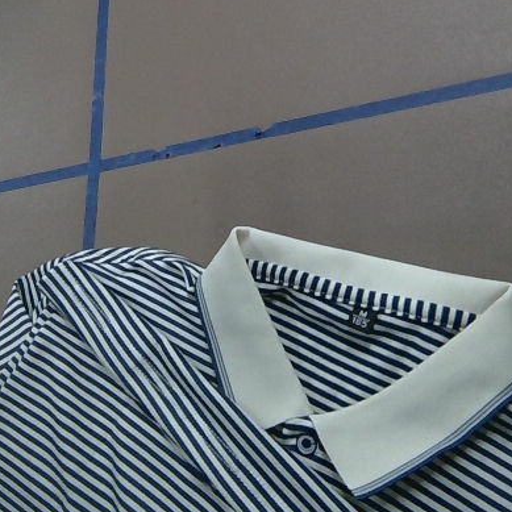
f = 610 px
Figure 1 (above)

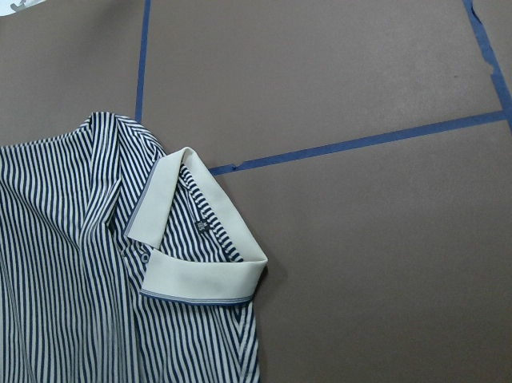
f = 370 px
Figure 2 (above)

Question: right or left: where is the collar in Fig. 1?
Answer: right

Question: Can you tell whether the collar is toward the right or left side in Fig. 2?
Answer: left

